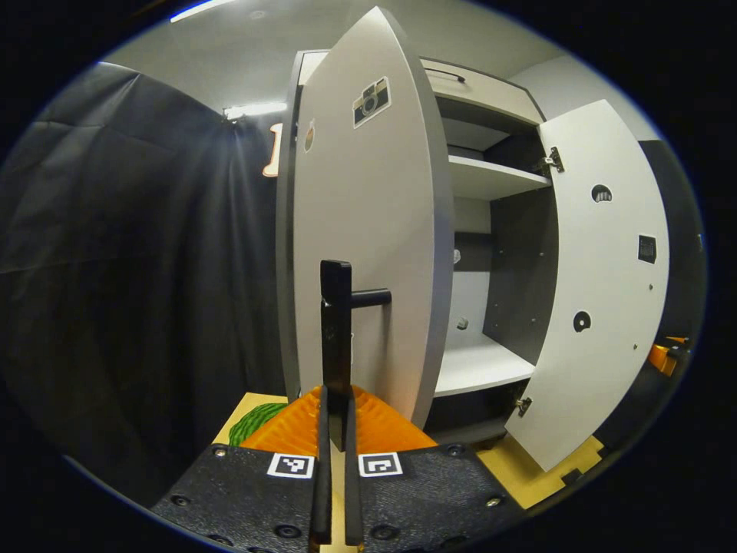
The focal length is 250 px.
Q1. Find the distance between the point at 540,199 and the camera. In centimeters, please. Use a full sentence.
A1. From the viewpoint of this photo, the point at 540,199 is 42 centimetres away.

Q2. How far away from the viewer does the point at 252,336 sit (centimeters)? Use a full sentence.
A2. The photo places the point at 252,336 at a depth of 104 centimetres.

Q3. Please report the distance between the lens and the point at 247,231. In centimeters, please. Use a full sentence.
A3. From the lens, the point at 247,231 is about 100 centimetres away.

